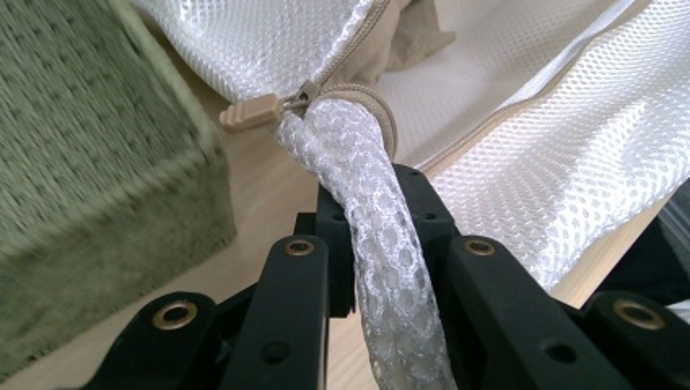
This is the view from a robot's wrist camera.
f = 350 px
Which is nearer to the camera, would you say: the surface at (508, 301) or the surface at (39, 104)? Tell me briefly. That would be the surface at (508, 301).
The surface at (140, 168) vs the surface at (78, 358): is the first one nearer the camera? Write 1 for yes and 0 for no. 0
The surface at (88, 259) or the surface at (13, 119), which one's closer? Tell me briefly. The surface at (88, 259) is nearer.
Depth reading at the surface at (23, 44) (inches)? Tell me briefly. Estimated at 8.9 inches.
